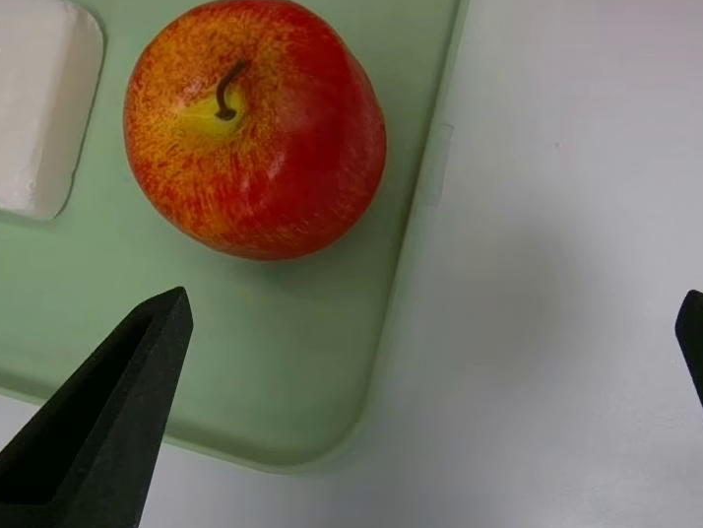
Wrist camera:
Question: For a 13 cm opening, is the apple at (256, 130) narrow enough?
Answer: Yes

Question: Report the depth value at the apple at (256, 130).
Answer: 177 mm

